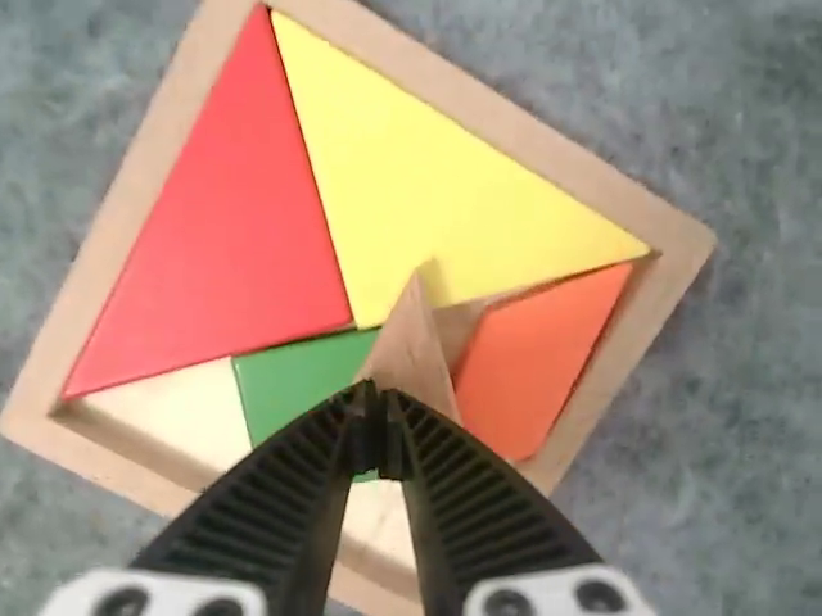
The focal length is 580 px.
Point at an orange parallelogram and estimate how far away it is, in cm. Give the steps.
Location: (540, 361)
Opposite edges: (483, 314), (583, 369)
Apparent span = √((583 - 483)² + (369 - 314)²) = 114 px
Physical span ≈ 2.6 cm
Depth = focal length × physical span / apparent span = 580 × 2.6 / 114 = 13.2 cm
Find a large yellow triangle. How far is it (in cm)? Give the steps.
Location: (424, 193)
Opposite edges: (351, 304), (463, 128)
Apparent span = √((463 - 351)² + (304 - 128)²) = 209 px
Physical span ≈ 4.5 cm
Depth = focal length × physical span / apparent span = 580 × 4.5 / 209 = 12.5 cm
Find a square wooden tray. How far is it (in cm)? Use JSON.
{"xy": [671, 261], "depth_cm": 13.0}
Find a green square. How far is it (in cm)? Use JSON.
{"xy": [297, 392], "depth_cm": 13.1}
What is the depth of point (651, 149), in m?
0.132
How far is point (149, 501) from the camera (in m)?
0.135
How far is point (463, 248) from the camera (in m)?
0.127
